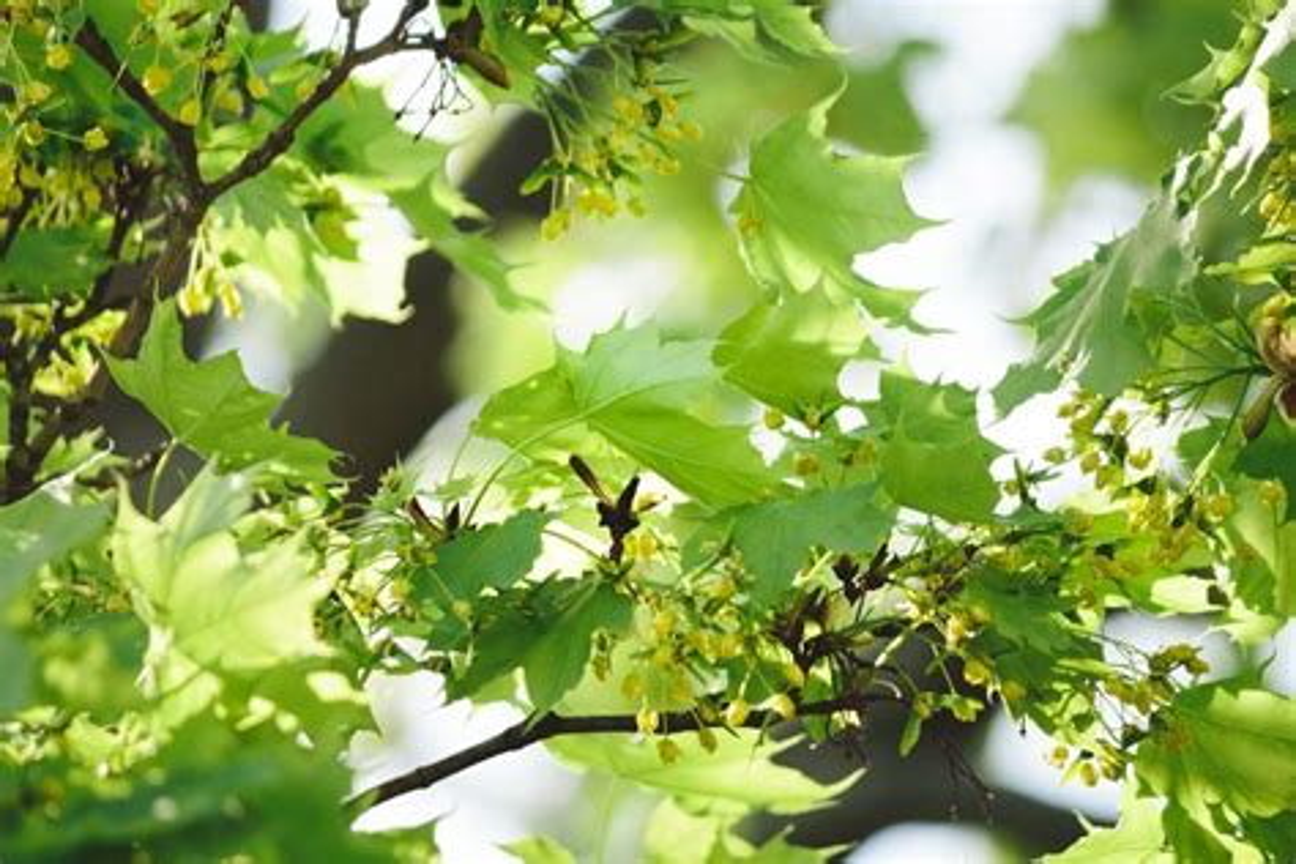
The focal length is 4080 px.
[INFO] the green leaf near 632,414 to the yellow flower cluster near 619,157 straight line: 16 centimeters
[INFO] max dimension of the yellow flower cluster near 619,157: 8 centimeters
